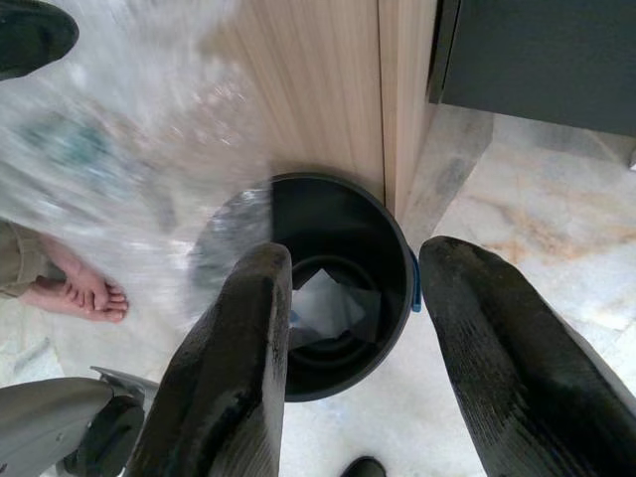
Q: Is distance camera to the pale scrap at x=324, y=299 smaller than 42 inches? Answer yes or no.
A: Yes
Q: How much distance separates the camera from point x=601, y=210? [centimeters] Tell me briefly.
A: The camera is separated from point x=601, y=210 by 72.3 centimeters.
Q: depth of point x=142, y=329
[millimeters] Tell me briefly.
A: In camera coordinates, point x=142, y=329 has a depth of 842 millimeters.
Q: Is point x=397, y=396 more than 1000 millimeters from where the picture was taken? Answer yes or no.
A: No
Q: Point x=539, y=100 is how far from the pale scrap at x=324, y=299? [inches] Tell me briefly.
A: The actual distance between the pale scrap at x=324, y=299 and point x=539, y=100 is close to 16.8 inches.
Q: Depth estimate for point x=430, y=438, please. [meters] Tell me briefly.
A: The distance from the camera to point x=430, y=438 is 0.666 meters.
